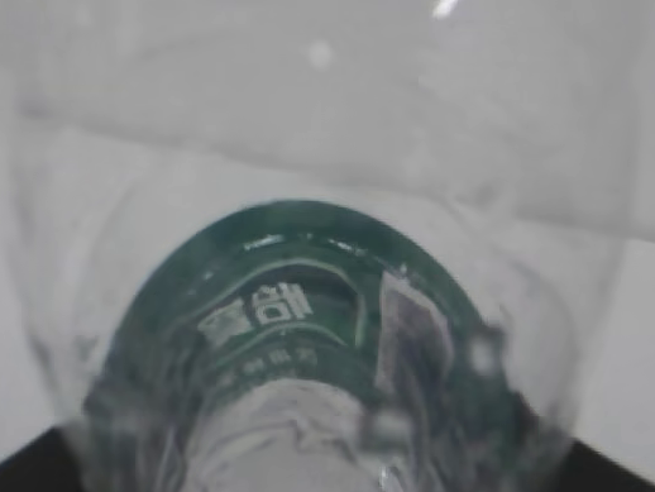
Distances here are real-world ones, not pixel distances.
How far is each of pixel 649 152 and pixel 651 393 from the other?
0.614 feet

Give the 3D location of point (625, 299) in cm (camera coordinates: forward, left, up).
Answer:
(41.9, -19.3, -3.4)

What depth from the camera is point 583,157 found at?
1.486 feet

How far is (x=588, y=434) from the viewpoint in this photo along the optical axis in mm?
325

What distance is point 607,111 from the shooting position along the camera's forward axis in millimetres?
436

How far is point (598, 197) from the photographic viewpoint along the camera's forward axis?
46.8cm

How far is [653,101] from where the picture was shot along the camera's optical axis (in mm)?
432

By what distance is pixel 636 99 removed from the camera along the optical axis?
1.414 feet

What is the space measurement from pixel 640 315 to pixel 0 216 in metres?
0.411

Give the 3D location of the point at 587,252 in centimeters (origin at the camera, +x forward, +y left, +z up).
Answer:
(44.9, -18.3, -0.4)

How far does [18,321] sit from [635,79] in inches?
16.15

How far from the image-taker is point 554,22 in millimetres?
404

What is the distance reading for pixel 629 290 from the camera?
1.401 feet

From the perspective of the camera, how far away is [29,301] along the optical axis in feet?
1.119

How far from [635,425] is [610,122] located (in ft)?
0.694

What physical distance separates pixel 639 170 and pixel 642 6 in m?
0.122

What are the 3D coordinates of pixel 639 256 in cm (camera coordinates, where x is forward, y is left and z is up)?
(46.3, -22.4, -0.7)
